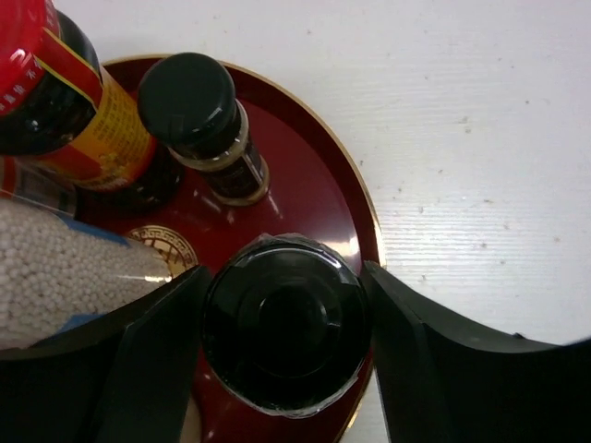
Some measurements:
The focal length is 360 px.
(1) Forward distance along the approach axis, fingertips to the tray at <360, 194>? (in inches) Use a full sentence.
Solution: The approach-axis offset between the TCP and the tray at <360, 194> is 2.9 in.
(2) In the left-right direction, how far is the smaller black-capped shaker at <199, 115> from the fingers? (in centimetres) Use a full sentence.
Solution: Lining my fingers up with the smaller black-capped shaker at <199, 115> takes a sideways move of 3.3 cm to the left.
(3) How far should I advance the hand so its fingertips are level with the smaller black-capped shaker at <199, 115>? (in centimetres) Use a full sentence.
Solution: Projected onto the approach axis, the distance from the fingertips to the smaller black-capped shaker at <199, 115> comes to 4.4 cm.
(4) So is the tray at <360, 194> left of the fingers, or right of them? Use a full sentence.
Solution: The lateral correction needed for the tray at <360, 194> is to the right.
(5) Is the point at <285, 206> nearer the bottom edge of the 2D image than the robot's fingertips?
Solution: No.
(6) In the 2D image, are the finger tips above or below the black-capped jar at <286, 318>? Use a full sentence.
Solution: In the 2D image, the finger tips are above the black-capped jar at <286, 318>.
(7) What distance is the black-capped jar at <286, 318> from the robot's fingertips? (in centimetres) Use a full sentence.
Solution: The gap between the jaw tips and the black-capped jar at <286, 318> is about 3.9 cm.
